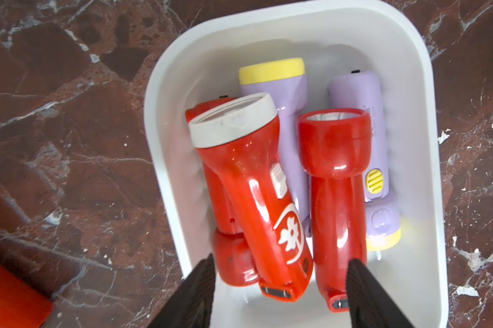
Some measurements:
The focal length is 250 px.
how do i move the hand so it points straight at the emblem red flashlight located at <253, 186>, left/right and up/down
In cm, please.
Approximately 1.4 centimeters to the left and 0.2 centimeters up.
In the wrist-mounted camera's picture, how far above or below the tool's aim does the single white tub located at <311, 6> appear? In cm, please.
The single white tub located at <311, 6> is 8.3 centimeters up.
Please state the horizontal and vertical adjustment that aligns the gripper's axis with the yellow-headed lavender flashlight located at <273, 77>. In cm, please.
You'd go 0.4 centimeters to the left and 4.5 centimeters up.
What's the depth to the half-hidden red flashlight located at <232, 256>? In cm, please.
Its depth is about 17.2 centimeters.
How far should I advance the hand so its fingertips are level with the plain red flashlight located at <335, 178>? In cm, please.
5.7 centimeters.
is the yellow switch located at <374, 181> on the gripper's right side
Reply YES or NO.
YES
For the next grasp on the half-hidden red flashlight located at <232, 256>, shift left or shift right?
Left, as far as I can tell.
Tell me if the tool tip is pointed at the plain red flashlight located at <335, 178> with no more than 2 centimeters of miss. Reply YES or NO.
NO
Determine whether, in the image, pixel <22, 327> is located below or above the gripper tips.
Pixel <22, 327> appears below the gripper tips in the image.
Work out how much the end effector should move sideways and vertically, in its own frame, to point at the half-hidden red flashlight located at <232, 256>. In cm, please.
In the gripper frame, pointing the fingers straight at the half-hidden red flashlight located at <232, 256> calls for a shift of 3.3 centimeters to the left and 6.2 centimeters down.
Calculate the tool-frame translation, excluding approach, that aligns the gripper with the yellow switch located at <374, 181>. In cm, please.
Aligning the claw with the yellow switch located at <374, 181> in the end effector's frame takes 6.8 centimeters to the right and 2.3 centimeters down.
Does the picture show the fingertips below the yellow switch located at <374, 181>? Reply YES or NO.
YES.
